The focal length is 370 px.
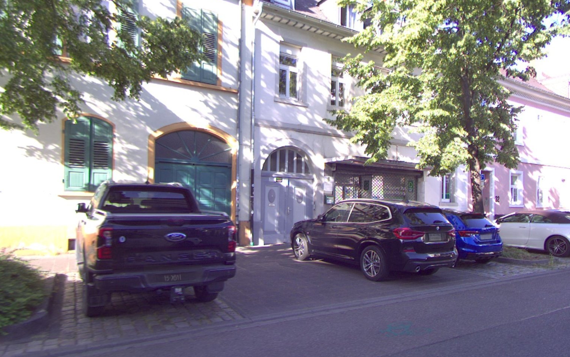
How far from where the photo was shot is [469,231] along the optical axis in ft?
30.3

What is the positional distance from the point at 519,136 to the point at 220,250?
23.2m

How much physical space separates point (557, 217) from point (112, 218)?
531 inches

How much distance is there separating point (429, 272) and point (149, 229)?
6.46 metres

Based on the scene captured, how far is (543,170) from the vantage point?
23643 mm

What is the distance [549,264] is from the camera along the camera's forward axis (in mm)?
9663

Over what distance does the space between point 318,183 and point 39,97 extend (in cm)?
969

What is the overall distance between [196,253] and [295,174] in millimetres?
9869

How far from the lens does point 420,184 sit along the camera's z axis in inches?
695

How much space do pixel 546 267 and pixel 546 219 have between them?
3645 mm

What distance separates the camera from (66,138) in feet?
33.8

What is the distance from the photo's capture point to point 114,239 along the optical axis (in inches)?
168

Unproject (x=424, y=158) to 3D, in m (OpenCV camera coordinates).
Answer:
(4.04, -0.56, 10.67)

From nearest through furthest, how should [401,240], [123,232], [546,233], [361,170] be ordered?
[123,232] < [401,240] < [546,233] < [361,170]

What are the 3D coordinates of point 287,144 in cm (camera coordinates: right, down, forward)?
(9, -125, 1427)

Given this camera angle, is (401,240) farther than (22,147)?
No

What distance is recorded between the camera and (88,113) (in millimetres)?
10644

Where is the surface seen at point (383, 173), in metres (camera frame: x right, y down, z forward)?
(4.37, -0.22, 16.45)

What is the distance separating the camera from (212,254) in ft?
16.2

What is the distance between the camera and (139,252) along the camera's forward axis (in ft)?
14.2

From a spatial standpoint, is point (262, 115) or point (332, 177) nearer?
point (262, 115)

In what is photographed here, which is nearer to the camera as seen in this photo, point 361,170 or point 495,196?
point 361,170

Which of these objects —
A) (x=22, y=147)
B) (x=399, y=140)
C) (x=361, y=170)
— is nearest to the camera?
(x=22, y=147)
